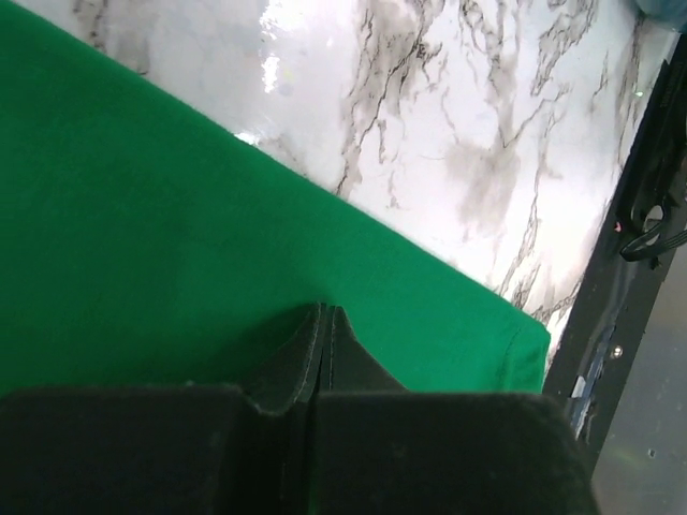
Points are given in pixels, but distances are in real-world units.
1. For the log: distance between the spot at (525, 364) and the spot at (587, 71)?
The distance is about 16.5cm.
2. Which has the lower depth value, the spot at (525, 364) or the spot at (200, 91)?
The spot at (200, 91) is in front.
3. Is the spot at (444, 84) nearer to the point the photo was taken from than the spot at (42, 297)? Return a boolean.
false
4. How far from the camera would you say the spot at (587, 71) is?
The camera is 22.8cm from the spot at (587, 71).
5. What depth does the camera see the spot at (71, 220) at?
The depth is 10.7cm.
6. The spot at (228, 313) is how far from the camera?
Approximately 13.5cm.
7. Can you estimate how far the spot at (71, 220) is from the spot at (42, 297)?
It's about 2.1cm.
